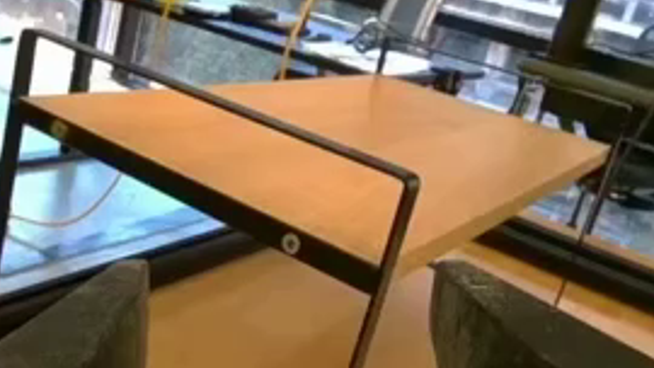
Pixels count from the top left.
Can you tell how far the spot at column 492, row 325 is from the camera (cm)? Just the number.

9.1

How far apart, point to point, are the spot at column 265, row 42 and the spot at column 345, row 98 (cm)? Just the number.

162.2

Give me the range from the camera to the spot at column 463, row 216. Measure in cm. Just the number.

34.4

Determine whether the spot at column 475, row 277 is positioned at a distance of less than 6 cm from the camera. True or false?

false

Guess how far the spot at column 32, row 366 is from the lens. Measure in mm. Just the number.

70

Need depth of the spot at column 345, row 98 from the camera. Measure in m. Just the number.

0.544

